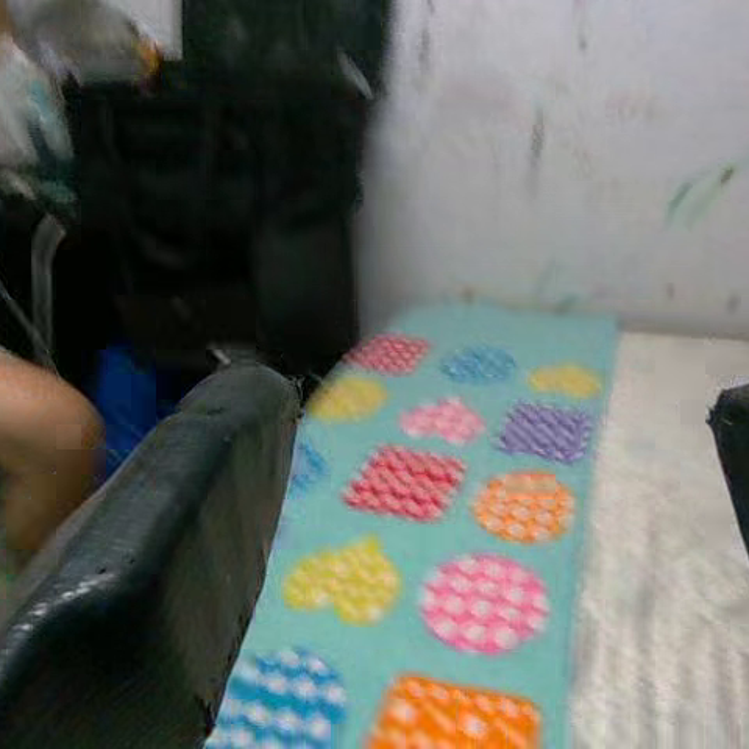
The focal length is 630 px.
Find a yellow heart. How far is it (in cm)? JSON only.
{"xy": [353, 578], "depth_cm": 67.4}
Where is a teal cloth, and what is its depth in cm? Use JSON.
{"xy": [370, 654], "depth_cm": 58.8}
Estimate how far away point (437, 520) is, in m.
0.75
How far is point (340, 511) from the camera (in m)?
0.77
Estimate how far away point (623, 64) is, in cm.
109.2
